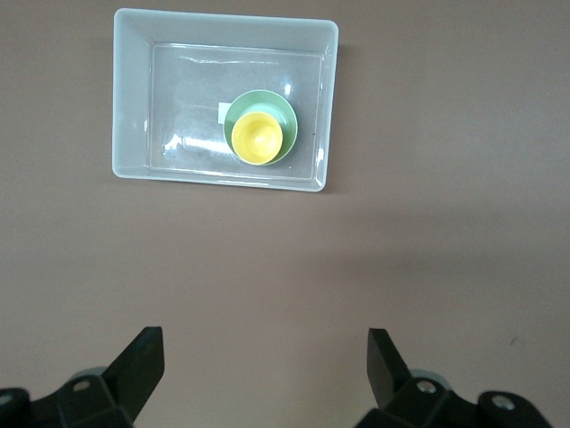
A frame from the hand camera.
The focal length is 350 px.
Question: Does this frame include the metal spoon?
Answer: No

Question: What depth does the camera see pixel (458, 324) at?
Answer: Close to 636 millimetres.

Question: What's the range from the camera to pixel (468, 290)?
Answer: Pixel (468, 290) sits about 628 millimetres away.

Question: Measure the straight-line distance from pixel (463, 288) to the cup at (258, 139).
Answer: Close to 452 millimetres.

